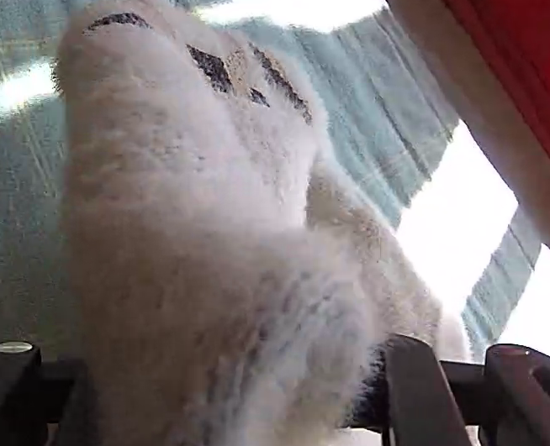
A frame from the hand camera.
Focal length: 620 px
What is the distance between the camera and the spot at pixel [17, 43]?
I'd estimate 12.8 in.
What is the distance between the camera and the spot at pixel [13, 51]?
I'd estimate 12.6 in.
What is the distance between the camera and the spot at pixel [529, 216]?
I'd estimate 21.6 in.
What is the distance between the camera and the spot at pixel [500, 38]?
I'd estimate 24.4 in.
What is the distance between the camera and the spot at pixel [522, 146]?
I'd estimate 23.4 in.
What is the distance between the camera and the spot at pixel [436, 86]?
I'd estimate 21.8 in.
